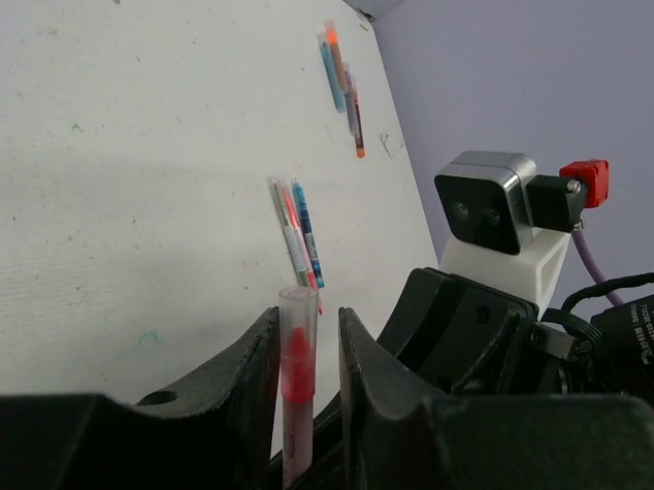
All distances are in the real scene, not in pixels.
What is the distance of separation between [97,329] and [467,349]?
0.702 ft

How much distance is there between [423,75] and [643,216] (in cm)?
44.2

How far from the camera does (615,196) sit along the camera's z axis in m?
0.608

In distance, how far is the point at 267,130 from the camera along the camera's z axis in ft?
1.404

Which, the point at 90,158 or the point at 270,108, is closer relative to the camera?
the point at 90,158

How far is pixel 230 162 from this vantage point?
37.3 centimetres

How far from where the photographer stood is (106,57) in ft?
0.979

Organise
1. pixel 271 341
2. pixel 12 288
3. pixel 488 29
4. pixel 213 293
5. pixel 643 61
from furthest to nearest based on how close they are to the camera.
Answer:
pixel 488 29 > pixel 643 61 > pixel 213 293 > pixel 12 288 > pixel 271 341

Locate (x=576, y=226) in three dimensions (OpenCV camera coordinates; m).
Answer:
(0.105, -0.008, 0.166)

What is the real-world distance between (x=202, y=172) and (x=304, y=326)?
246 millimetres

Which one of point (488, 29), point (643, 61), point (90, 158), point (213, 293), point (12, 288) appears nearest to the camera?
point (12, 288)

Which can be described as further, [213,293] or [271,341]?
[213,293]

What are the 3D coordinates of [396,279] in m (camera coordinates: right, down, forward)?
(0.100, 0.049, 0.577)

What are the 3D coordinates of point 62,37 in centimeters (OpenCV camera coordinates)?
(-18.0, -14.1, 27.5)

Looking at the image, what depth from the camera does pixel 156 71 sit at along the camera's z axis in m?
0.331

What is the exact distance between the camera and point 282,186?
1.370 ft

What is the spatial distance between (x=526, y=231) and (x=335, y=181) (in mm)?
354

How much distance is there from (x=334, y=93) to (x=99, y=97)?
1.146 feet

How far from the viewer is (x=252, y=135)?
1.336ft

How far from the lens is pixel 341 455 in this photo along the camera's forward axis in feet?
0.480

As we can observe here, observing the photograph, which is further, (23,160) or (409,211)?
(409,211)

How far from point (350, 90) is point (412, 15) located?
0.309 metres

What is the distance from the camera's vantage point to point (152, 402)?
0.231 feet
